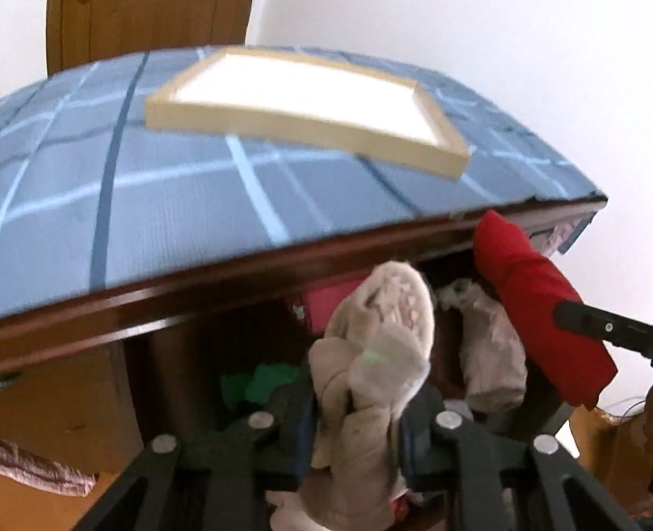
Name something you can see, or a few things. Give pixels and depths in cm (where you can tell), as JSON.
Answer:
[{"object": "red underwear", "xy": [533, 297]}, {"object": "shallow wooden tray", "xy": [312, 102], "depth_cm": 31.7}, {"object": "blue checked cloth", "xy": [75, 192]}]

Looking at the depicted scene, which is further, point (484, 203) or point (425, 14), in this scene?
point (425, 14)

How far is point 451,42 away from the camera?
69.5cm

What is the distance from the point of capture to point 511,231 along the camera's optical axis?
0.688 ft

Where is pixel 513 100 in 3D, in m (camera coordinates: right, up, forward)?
(0.465, 0.432, 0.648)

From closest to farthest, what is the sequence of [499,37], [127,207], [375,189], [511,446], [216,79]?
[511,446] → [127,207] → [375,189] → [216,79] → [499,37]

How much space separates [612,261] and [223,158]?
0.906 meters

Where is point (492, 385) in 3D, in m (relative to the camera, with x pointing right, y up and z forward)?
(0.160, -0.116, 0.269)

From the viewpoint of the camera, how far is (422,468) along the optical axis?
0.199 ft

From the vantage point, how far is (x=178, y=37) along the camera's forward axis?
99.2 cm

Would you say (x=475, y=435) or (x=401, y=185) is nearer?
(x=475, y=435)

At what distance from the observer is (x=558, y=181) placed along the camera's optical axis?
1.253ft

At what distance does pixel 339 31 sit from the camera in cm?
95.0

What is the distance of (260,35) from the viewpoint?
1232 mm

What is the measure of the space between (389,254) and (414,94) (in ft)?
1.076

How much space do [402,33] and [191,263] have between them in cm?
99.6

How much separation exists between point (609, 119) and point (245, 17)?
4.781ft

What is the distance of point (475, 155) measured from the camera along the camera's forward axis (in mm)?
343
